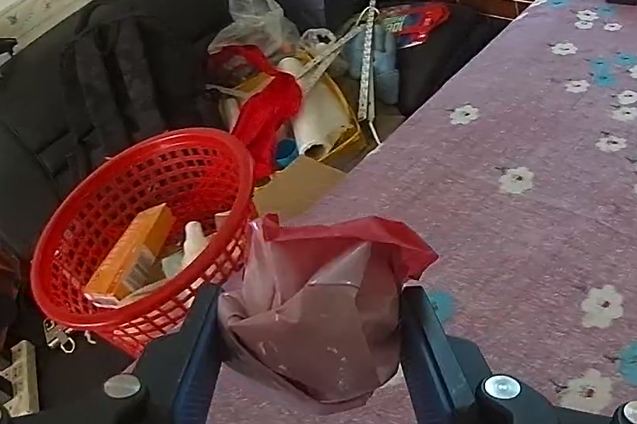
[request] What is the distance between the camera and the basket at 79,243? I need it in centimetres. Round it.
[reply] I'd say 41 centimetres.
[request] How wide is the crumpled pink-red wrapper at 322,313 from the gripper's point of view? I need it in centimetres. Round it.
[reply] It measures about 4 centimetres.
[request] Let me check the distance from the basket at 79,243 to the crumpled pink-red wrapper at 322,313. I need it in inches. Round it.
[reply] Somewhere around 15 inches.
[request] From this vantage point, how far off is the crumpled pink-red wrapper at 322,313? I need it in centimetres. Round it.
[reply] That's 9 centimetres.
